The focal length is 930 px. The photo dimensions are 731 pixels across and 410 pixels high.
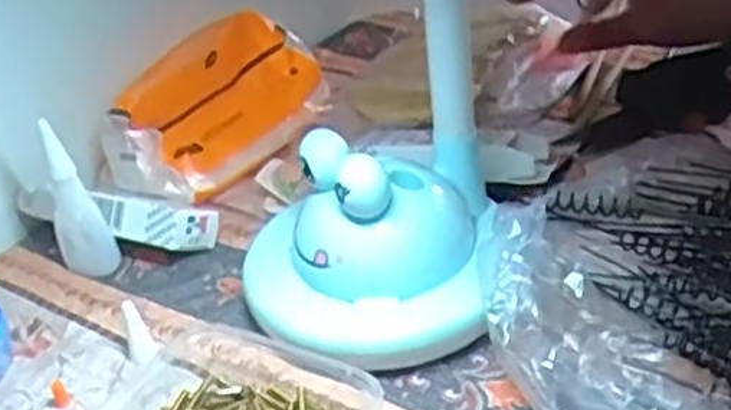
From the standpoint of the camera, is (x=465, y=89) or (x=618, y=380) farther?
(x=465, y=89)

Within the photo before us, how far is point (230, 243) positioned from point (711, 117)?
0.320 meters

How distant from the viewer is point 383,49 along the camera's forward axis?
2.484ft

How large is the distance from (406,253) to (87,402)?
0.176 metres

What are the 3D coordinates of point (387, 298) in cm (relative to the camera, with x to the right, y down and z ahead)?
(1.1, 4.6, 45.5)

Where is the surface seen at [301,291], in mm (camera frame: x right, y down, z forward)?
(-33, 44, 473)

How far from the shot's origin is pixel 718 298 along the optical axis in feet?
1.488

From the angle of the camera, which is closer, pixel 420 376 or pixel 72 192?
pixel 420 376

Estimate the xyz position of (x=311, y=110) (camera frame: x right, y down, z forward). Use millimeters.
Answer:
(-39, -69, 675)

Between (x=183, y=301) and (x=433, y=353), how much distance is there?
0.513ft

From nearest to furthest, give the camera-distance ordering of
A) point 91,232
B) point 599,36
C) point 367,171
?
point 367,171 < point 91,232 < point 599,36

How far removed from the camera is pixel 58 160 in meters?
0.521

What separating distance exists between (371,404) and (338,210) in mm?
95

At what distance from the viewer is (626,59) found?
2.352ft

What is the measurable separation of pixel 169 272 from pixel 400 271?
16.3cm

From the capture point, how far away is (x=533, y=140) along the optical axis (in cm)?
59.3

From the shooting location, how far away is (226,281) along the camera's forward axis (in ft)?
1.733

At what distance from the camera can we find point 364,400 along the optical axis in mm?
435

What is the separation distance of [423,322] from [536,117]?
0.258 meters

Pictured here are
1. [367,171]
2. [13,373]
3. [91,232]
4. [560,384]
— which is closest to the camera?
[560,384]

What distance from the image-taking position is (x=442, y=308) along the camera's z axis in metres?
0.450

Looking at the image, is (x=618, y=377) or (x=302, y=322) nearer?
(x=618, y=377)

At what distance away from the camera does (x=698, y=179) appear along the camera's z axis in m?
0.535
